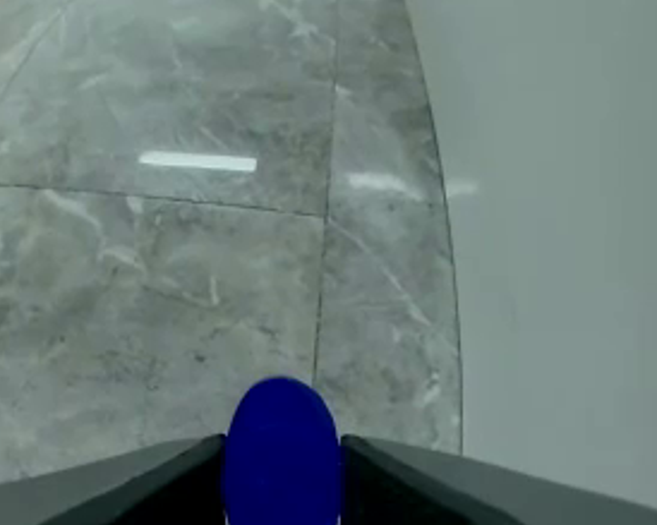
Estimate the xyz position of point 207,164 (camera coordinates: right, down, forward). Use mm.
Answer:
(-109, -90, 310)

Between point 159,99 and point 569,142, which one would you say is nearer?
point 569,142

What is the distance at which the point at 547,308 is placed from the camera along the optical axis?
0.627 feet

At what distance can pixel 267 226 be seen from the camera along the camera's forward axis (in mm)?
295

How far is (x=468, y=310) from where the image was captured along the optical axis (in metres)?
0.279

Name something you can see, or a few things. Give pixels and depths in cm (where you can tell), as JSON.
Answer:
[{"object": "blue bottle", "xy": [281, 473]}, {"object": "grey marble floor", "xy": [145, 238], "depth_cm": 27.4}]

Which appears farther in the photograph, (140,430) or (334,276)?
(334,276)

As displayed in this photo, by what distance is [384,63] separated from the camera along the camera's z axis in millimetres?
399

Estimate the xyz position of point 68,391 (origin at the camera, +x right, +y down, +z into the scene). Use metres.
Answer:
(-0.191, 0.097, 0.219)

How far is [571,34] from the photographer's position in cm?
16.8

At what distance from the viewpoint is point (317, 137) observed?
0.339m

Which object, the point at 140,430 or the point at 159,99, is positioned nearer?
the point at 140,430

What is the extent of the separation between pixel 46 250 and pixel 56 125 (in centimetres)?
14.7

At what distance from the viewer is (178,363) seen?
0.243m

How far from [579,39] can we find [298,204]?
23.3 centimetres

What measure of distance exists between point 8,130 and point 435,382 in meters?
0.487

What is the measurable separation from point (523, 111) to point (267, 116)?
0.757ft

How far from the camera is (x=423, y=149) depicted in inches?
13.98
